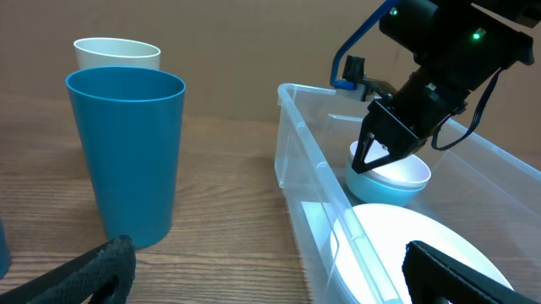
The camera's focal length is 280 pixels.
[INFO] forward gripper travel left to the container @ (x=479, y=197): 0.246 m.
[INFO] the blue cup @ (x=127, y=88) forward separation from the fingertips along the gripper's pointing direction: 0.190 m.
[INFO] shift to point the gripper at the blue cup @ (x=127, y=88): Left by 0.138 m / up by 0.013 m.
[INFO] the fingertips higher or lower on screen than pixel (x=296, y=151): Lower.
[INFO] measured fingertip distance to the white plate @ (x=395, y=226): 0.294 m.
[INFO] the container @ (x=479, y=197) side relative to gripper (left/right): Right.
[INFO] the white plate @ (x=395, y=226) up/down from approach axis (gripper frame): Down by 0.159 m.
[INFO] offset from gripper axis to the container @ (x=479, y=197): Right by 0.292 m / down by 0.152 m.
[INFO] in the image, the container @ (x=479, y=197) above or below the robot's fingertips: Above.
